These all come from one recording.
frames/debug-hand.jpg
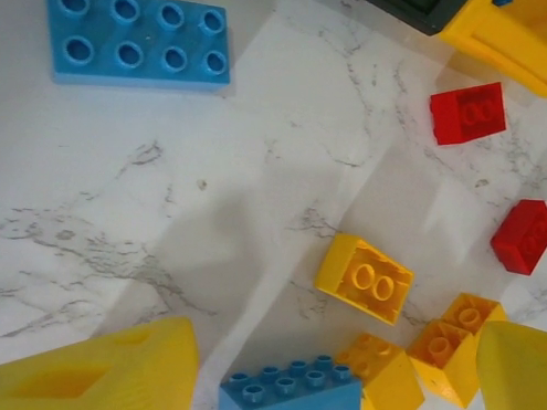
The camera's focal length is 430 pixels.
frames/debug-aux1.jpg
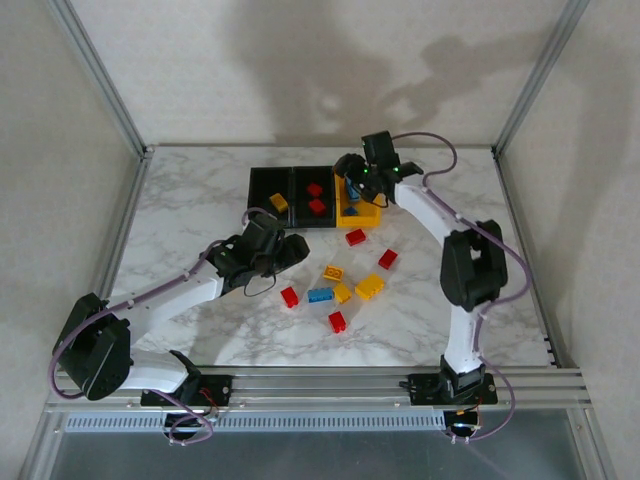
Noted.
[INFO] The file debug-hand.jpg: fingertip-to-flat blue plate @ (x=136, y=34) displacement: Left: 7.5 cm, then up: 5.0 cm, then forward: 9.9 cm
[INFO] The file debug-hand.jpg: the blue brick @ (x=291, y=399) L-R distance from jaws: Left: 2.1 cm
